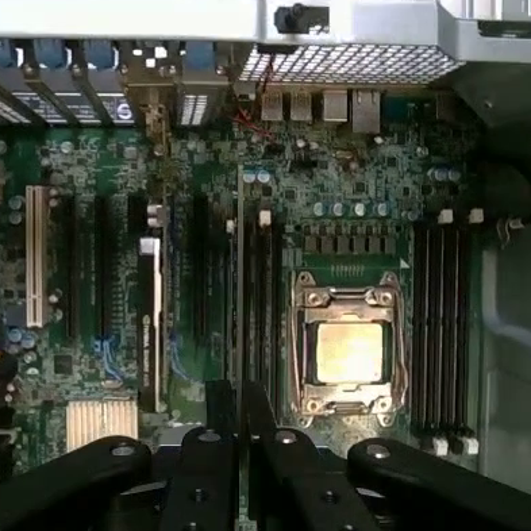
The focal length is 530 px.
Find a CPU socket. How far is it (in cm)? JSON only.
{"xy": [347, 330], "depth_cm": 34.0}
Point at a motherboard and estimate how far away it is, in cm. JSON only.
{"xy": [233, 249], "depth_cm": 33.5}
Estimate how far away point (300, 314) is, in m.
0.342
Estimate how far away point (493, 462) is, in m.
0.338
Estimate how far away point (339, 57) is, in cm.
26.0
